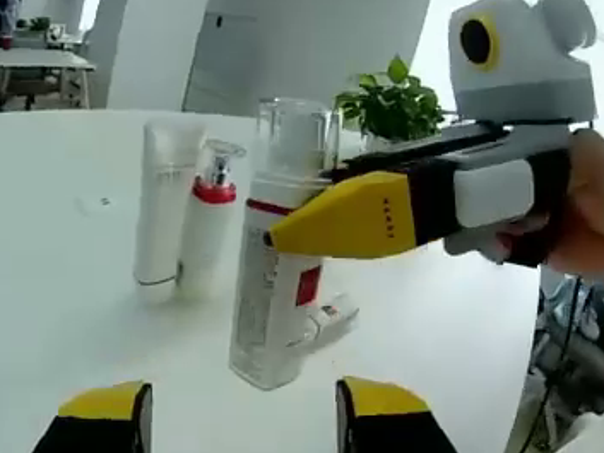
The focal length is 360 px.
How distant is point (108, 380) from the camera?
23.4 cm

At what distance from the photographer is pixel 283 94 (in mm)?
2864

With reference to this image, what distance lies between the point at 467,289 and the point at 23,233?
2.272 ft

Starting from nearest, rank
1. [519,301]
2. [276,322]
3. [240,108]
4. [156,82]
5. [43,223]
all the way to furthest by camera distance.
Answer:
1. [276,322]
2. [43,223]
3. [519,301]
4. [156,82]
5. [240,108]

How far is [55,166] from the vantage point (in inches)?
20.02

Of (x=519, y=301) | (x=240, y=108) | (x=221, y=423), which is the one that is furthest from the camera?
(x=240, y=108)

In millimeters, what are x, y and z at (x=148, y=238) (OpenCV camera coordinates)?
(-130, 11, 288)

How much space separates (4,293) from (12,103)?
10.342ft

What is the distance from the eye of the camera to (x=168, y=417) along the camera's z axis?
22.9cm

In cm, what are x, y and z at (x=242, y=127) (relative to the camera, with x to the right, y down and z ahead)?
(-19.4, -33.1, 116.3)

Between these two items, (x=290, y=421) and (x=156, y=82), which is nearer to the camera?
(x=290, y=421)

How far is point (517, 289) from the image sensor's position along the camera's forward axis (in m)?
0.691

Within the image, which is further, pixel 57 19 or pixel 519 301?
pixel 57 19

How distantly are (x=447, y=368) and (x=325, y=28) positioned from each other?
274.1cm

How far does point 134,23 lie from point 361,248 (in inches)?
106.64

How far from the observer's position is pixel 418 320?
0.464m

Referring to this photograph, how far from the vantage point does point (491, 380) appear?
39.1 centimetres

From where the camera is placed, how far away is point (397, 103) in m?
0.978

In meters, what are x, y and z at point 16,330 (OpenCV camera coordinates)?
(-0.237, 0.092, 0.226)

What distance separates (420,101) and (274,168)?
3.221 feet

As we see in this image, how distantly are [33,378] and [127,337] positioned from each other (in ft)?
0.312

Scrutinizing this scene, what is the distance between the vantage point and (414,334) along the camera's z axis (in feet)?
1.427

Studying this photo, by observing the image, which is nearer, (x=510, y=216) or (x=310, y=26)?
(x=510, y=216)
